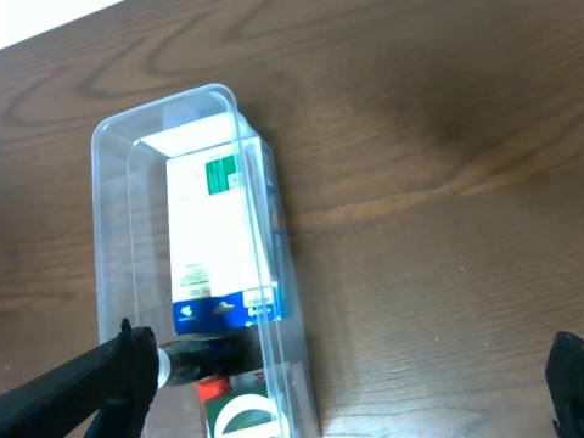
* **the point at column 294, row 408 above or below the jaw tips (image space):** below
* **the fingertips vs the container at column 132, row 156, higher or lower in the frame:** lower
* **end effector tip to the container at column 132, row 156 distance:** 34.0 centimeters
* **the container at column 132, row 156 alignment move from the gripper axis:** left by 20.1 centimeters and down by 2.6 centimeters
